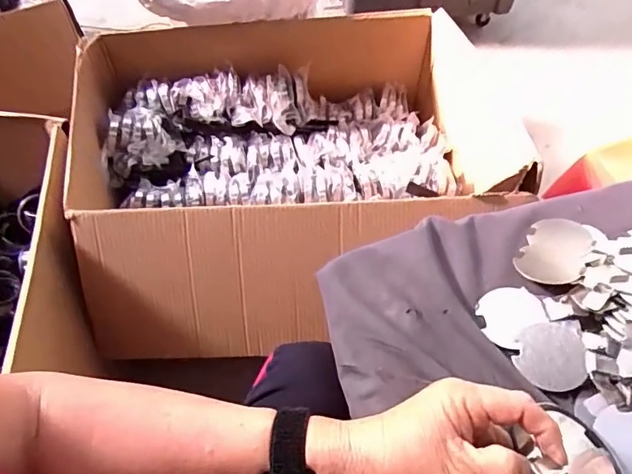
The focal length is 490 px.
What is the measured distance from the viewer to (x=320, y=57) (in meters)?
1.004

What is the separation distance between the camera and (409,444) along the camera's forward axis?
0.944ft

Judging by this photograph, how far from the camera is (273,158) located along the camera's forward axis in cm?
97.2

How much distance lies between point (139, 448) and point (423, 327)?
229mm

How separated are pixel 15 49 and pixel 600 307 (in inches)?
44.03

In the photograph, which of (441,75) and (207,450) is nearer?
(207,450)

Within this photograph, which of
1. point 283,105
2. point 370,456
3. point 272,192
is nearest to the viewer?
point 370,456

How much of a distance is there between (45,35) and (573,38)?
5.282 ft

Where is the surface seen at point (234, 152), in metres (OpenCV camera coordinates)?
(-0.161, -0.167, 0.962)

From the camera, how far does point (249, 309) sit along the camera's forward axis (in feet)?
2.191

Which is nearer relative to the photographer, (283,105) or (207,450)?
(207,450)

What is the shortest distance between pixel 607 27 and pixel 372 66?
111.8cm

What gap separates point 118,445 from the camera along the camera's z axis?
30.3 cm

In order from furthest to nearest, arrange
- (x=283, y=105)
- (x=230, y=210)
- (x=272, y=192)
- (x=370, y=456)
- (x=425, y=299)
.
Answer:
(x=283, y=105) → (x=272, y=192) → (x=230, y=210) → (x=425, y=299) → (x=370, y=456)

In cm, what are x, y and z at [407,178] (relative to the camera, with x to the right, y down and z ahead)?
(17.1, -11.0, 91.0)

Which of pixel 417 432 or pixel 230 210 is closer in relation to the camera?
pixel 417 432

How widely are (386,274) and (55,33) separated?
3.149 feet

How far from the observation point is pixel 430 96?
1031 mm

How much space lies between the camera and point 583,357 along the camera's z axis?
0.376 m

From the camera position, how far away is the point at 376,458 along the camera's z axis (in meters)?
0.288

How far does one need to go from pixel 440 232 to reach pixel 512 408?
200mm

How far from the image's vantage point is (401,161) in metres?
0.943

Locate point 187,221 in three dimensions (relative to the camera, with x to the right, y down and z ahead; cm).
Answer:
(-17.0, -2.1, 64.6)
